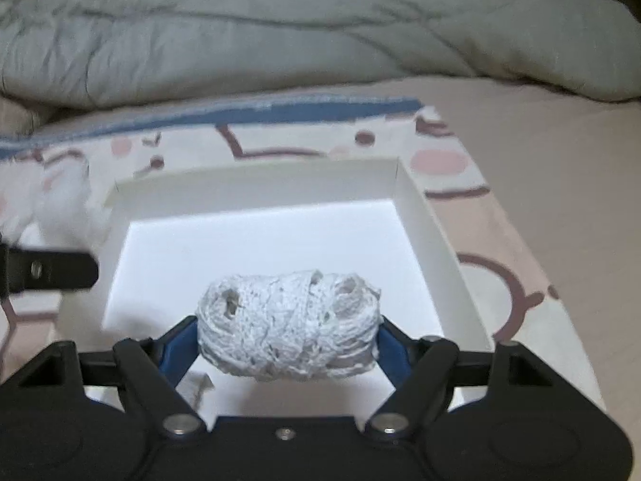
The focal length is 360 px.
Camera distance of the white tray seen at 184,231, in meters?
0.323 m.
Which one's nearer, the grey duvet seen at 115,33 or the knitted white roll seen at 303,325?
The knitted white roll.
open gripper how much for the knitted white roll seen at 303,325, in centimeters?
3.6 cm.
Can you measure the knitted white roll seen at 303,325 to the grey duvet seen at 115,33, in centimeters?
69.7 cm.
